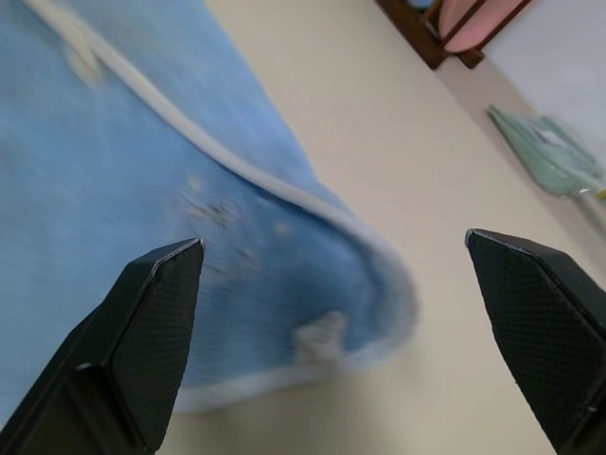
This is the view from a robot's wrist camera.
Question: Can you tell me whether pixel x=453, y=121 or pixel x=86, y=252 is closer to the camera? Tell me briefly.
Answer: Closer: pixel x=86, y=252

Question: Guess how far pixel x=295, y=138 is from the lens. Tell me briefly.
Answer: It's roughly 0.226 metres from the lens.

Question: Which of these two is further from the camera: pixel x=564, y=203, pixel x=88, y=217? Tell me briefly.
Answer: Pixel x=564, y=203 sits farther back.

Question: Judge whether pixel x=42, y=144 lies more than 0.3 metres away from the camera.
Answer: No

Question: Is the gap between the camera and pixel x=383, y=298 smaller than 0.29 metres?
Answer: Yes

